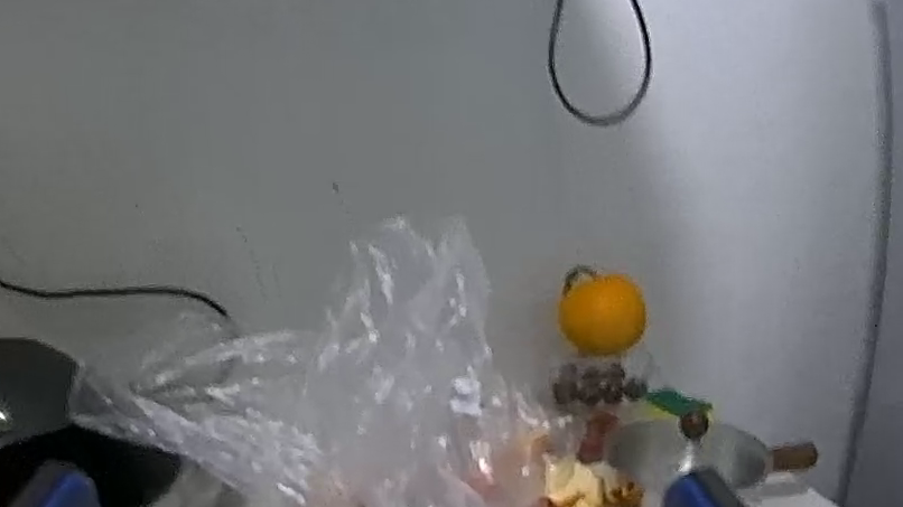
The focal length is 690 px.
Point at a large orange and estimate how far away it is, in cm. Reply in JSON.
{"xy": [598, 308], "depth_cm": 69.5}
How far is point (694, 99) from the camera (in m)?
0.796
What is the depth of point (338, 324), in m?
0.534
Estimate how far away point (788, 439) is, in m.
0.911
